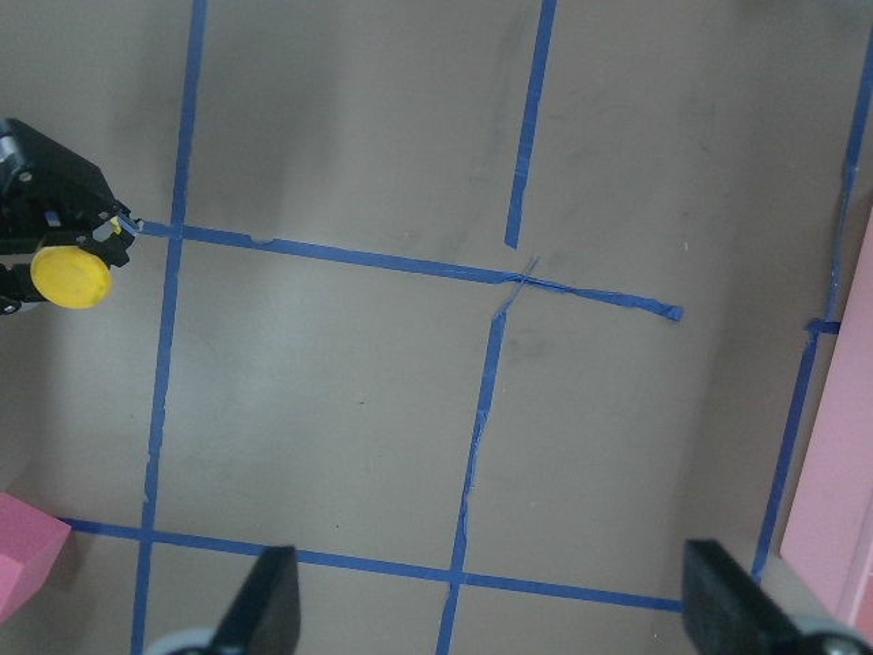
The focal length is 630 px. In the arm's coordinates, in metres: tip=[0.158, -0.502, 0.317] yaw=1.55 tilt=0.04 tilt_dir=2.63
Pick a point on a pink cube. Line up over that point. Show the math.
Pink cube: at (32, 535)
Where the gripper would land: (451, 377)
Gap right in the image ~ -0.310 m
Gap up in the image ~ -0.105 m
Image right, in the arm's axes = (cos(yaw), sin(yaw)) = (cos(1.55), sin(1.55)) = (0.021, 1.000)
Image up, in the arm's axes = (-sin(yaw), cos(yaw)) = (-1.000, 0.021)
Move = gap right * image right + gap up * image up = -0.310 * (0.021, 1.000) + (-0.105) * (-1.000, 0.021) = (0.098, -0.312) m
Target = tip + move = (0.158, -0.502) + (0.098, -0.312) = (0.256, -0.814) m
Length of the move = sqrt(0.098**2 + (-0.312)**2) = 0.327 m
Lined up before the move (within 0.02 m)? 0.327 >= 0.02, so no
